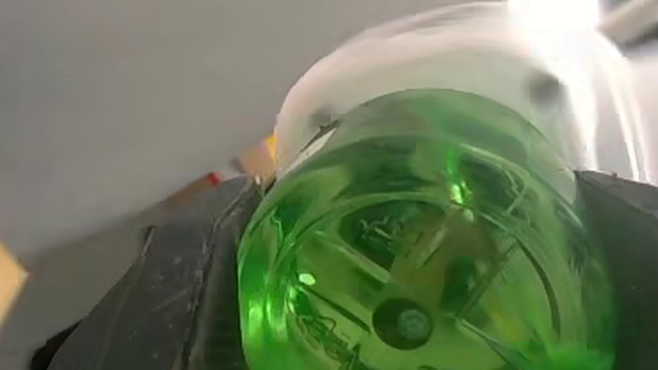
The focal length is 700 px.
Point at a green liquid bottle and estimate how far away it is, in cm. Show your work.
Position in the image: (427, 294)
Opposite edges: (246, 350), (586, 234)
Size in pixels = sqrt((586 - 246)^2 + (350 - 234)^2) = 359 px
Actual size: about 4.2 cm
Depth = focal length * actual size / size in pixels = 700 * 4.2 / 359 = 8.2 cm
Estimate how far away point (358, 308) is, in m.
0.08
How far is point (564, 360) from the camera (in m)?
0.08
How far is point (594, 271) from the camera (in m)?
0.08
